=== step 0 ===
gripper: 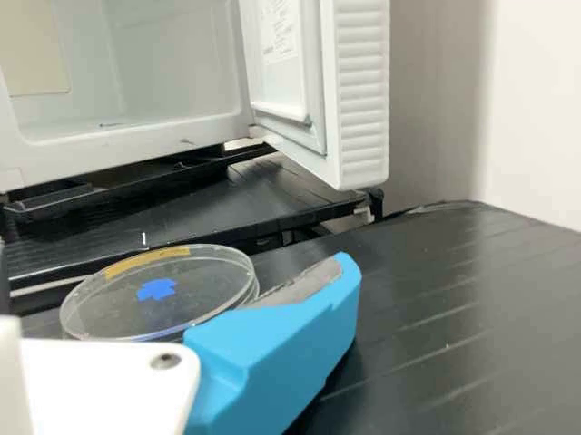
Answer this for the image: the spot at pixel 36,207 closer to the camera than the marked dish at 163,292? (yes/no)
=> No
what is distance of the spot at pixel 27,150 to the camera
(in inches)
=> 13.2 in
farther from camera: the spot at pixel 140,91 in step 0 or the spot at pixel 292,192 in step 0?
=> The spot at pixel 140,91 in step 0
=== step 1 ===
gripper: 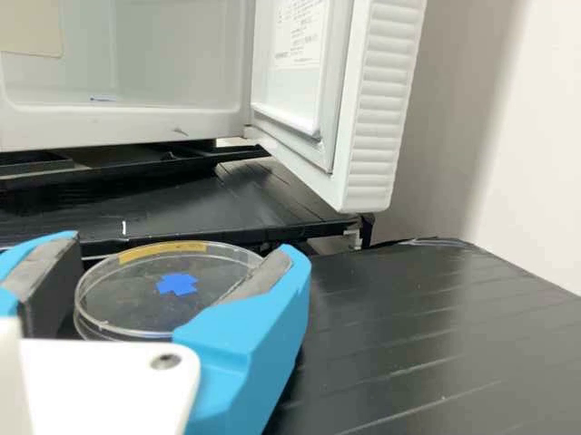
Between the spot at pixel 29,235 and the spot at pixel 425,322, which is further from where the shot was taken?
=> The spot at pixel 29,235
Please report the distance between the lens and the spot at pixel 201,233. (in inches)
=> 11.5 in
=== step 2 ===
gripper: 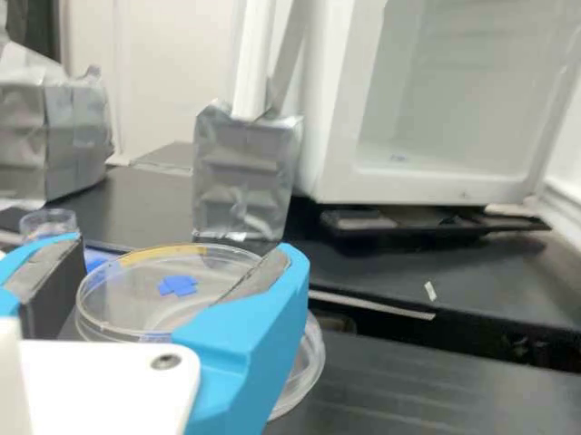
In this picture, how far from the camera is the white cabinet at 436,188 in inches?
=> 17.5 in
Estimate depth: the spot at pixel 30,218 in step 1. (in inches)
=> 11.6 in
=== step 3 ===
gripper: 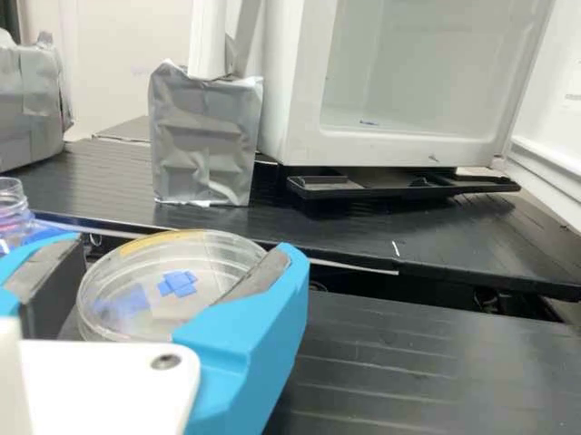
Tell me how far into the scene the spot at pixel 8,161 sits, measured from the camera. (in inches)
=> 15.5 in
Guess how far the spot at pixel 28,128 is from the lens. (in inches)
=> 16.2 in
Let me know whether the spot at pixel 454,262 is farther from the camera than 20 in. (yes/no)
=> No
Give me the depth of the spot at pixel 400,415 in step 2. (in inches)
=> 7.6 in
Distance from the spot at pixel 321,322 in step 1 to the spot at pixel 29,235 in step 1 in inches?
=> 8.3 in
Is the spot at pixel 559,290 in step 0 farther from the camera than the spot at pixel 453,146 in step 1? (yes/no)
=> No
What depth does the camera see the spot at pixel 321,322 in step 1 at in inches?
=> 7.2 in
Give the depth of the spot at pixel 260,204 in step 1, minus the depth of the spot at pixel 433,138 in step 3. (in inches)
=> -3.7 in
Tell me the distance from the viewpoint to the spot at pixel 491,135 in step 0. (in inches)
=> 11.4 in
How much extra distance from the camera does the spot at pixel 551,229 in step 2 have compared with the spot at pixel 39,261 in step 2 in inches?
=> 15.6 in
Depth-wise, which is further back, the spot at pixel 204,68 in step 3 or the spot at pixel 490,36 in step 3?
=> The spot at pixel 490,36 in step 3
